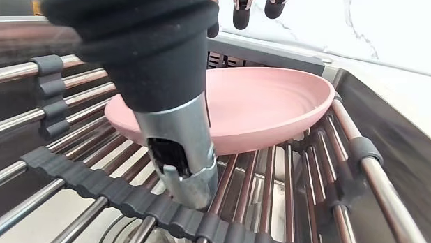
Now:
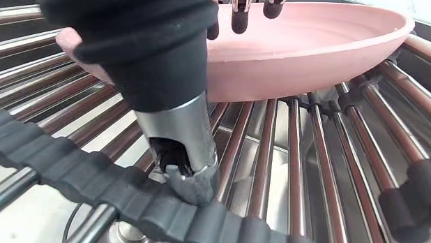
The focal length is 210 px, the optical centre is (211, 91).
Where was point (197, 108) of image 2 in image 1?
on the gripper
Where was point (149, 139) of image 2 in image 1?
on the gripper
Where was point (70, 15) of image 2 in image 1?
on the gripper
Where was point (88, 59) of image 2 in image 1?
on the gripper
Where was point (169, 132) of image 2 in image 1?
on the gripper
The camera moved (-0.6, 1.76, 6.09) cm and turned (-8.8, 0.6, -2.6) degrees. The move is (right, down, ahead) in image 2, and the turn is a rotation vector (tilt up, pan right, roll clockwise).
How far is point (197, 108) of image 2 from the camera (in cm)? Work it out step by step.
Match in image 1: it moves with the camera, so can't triangulate
Estimated depth: about 6.1 cm
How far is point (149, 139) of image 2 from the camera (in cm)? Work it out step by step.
Match in image 1: it moves with the camera, so can't triangulate
Estimated depth: about 6.4 cm
